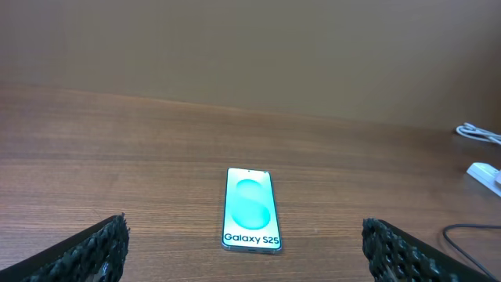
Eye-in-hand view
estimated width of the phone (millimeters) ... 70
